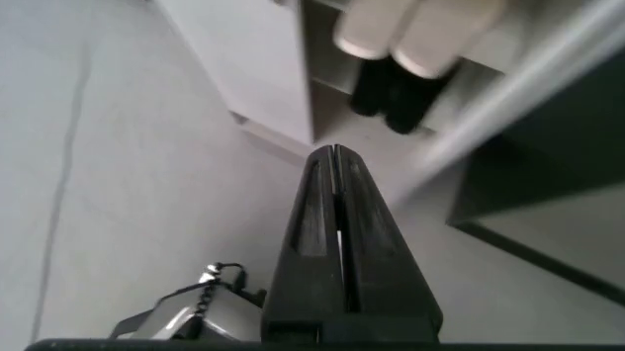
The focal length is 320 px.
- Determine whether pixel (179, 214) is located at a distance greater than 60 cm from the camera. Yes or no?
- Yes
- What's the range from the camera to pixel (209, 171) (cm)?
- 110.8 cm
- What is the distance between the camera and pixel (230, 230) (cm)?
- 107.4 cm
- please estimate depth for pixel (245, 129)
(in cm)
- 110.7 cm
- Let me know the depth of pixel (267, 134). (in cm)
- 109.9 cm
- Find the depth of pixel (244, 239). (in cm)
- 106.6 cm
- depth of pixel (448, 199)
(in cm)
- 102.8 cm
